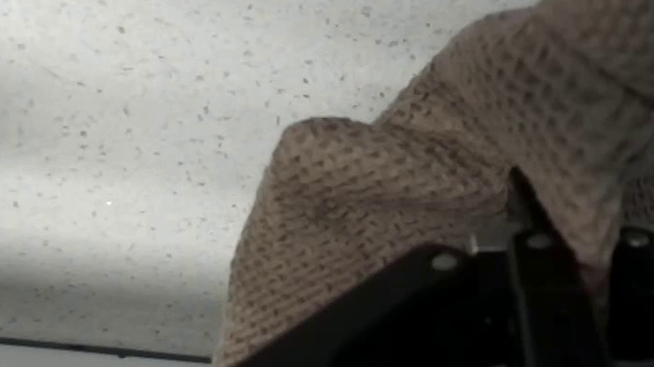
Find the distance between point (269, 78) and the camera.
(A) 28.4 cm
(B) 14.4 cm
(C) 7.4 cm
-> A
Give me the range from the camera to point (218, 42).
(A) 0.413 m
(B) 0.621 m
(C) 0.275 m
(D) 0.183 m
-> C
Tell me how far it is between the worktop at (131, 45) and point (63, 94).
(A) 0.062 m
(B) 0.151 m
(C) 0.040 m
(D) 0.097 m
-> C
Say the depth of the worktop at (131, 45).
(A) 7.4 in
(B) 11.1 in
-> B
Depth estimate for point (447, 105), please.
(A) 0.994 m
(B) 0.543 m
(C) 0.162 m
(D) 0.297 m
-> C
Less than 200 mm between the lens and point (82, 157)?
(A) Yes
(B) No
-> B
